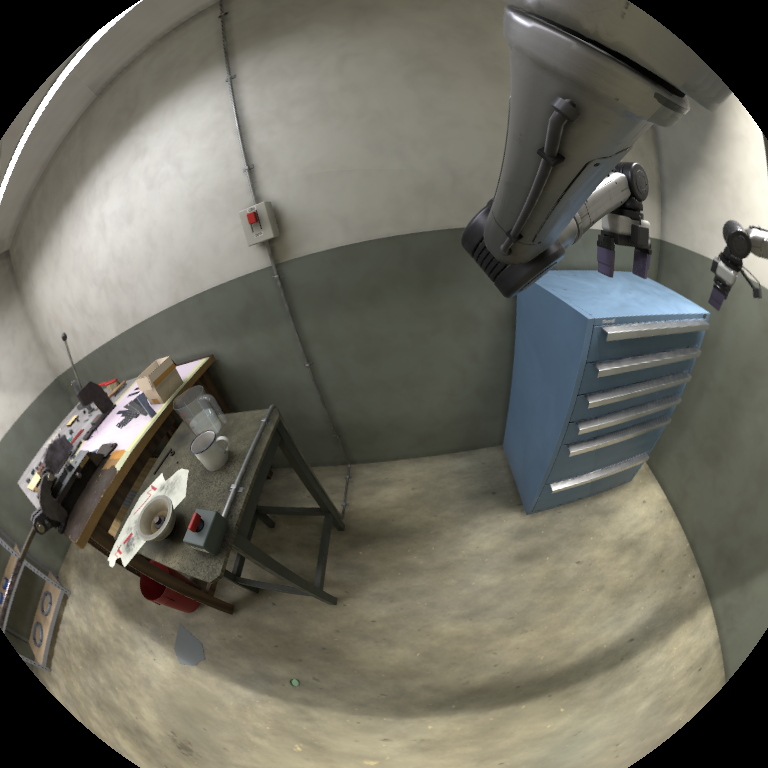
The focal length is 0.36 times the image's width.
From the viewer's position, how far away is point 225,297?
97.4 cm

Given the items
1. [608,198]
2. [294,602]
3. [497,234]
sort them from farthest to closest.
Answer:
[294,602], [608,198], [497,234]

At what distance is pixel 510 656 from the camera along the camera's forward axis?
1.889ft

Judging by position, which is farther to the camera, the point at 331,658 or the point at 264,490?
the point at 264,490

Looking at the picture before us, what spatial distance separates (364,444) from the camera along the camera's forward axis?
145.0 centimetres

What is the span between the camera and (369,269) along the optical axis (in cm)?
92.4

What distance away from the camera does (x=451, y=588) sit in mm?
886

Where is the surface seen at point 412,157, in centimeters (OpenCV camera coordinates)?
(9.4, -74.7, 68.5)

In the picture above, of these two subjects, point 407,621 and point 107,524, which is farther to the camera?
point 407,621

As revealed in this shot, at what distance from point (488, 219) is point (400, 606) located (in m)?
1.245

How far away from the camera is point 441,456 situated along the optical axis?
148.4 cm

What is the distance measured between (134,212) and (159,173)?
23.3 cm

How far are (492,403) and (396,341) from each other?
0.578 m

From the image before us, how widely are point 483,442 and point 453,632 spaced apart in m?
0.992

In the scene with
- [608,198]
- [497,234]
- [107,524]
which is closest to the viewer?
[497,234]

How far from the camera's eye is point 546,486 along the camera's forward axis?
3.037ft

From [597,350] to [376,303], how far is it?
0.764 meters

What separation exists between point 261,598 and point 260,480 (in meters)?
0.834

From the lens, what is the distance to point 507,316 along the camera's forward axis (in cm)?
100.8

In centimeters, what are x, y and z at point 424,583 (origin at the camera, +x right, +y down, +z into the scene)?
(17.0, 83.5, 92.9)

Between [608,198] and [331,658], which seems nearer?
[608,198]

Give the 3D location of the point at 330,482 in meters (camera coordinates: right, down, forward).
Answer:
(-0.304, 0.560, 1.471)

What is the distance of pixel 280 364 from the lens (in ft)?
3.819
